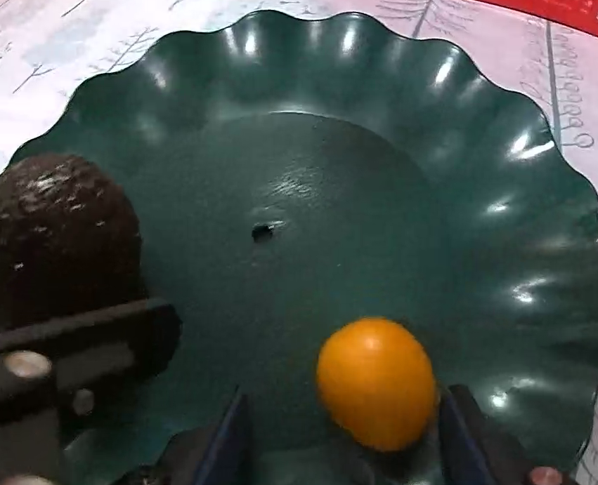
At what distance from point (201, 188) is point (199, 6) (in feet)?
0.554

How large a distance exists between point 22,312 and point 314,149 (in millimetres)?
124

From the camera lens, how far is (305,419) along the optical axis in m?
0.123

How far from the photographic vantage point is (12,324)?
0.102m

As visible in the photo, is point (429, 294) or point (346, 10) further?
point (346, 10)

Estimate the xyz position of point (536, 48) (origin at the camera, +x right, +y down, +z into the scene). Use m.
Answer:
(0.145, -0.127, 0.221)

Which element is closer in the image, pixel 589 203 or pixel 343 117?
pixel 589 203

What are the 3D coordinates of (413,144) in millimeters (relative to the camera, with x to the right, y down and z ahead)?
(47, -41, 170)

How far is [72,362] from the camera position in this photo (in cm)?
7.0

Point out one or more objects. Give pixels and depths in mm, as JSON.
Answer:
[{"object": "dark green scalloped plate", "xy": [341, 78], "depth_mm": 187}, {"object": "small orange fruit", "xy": [377, 381], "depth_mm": 102}, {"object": "dark bumpy avocado", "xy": [54, 240], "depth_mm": 104}]

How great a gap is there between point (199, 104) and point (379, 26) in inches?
3.62

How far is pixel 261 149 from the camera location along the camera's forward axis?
17.6 cm

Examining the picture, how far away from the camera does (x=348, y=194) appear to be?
0.530 feet

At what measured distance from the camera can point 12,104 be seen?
9.00 inches

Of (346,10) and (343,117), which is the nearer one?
(343,117)

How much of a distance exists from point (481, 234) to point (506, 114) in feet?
0.183

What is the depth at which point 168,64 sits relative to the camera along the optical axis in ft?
0.620

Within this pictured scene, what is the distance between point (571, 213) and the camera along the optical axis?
0.132 m
